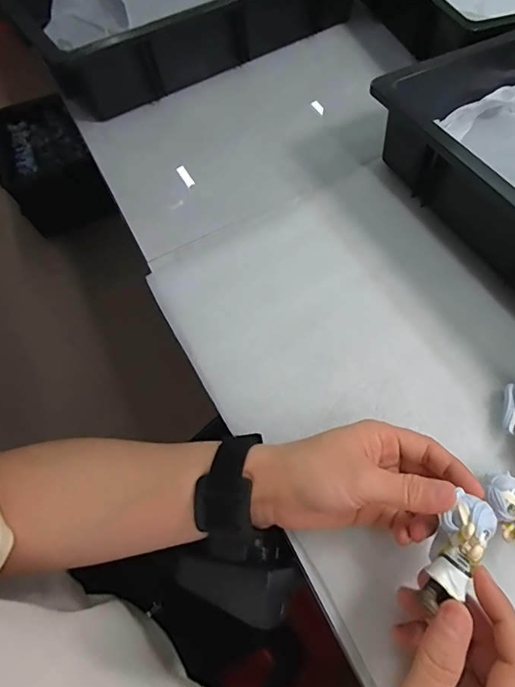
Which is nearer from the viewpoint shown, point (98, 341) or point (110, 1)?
point (110, 1)

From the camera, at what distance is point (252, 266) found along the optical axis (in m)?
0.403

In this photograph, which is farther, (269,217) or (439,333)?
(269,217)

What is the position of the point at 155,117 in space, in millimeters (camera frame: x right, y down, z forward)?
(-125, -281, 503)

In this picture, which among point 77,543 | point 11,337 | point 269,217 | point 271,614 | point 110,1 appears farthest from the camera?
point 11,337

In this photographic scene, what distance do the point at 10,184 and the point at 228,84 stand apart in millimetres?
1015

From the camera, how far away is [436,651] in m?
0.221

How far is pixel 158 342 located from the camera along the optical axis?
1867mm

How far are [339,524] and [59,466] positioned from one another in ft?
0.605

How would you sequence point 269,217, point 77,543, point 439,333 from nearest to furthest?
point 77,543 → point 439,333 → point 269,217

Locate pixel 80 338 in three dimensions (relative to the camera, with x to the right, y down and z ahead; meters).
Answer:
(-0.666, -0.040, 1.764)

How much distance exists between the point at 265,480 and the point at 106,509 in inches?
4.20

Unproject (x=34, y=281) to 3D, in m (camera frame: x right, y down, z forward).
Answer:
(-0.760, -0.236, 1.578)

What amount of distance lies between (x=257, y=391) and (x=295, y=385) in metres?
0.030

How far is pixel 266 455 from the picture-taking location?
0.274m

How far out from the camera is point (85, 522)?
30.4cm

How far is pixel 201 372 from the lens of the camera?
0.362 m

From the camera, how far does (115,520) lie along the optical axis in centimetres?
30.7

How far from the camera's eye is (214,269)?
40.5 cm

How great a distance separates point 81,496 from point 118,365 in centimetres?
160.9

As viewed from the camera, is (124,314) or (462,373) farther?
(124,314)

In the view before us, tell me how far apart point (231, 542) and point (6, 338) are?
5.388 ft

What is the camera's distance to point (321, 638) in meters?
0.525
